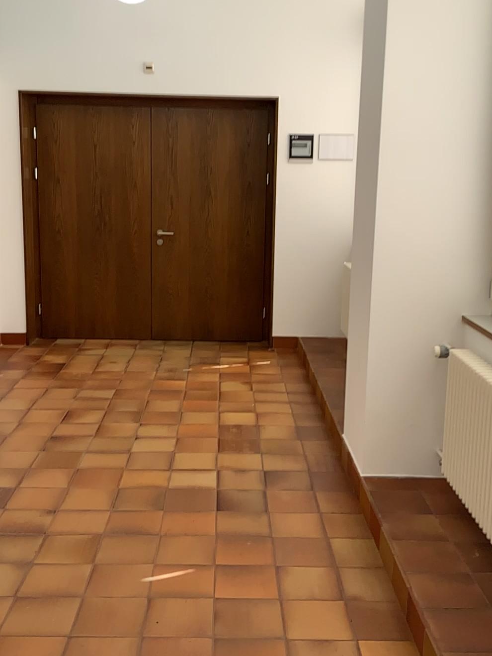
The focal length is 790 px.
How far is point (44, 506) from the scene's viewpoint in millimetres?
3748

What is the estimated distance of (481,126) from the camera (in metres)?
3.65

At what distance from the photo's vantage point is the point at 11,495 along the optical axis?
3.85 m

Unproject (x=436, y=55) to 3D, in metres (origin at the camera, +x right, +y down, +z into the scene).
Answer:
(0.87, -1.24, 3.58)

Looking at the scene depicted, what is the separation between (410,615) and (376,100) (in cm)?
226

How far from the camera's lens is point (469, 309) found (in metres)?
3.80

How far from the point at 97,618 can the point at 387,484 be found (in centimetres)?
166

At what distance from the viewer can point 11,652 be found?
2.66 meters

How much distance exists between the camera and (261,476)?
4223 mm

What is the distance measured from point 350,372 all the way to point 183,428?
1.39 metres

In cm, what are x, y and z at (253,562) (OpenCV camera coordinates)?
(3, 97, 331)

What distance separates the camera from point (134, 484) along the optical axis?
13.3 feet

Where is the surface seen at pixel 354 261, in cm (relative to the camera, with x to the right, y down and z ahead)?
(54, -33, 395)

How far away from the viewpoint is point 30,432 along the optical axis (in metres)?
4.73

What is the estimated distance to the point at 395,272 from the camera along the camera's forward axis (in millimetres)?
3795
